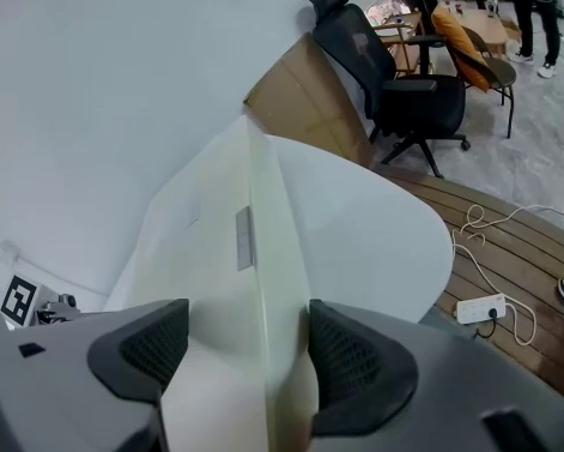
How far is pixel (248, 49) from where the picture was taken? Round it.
About 0.54 meters from the camera.
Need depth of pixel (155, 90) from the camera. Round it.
Roughly 0.41 meters from the viewpoint.
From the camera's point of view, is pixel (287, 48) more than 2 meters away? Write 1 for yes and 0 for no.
0
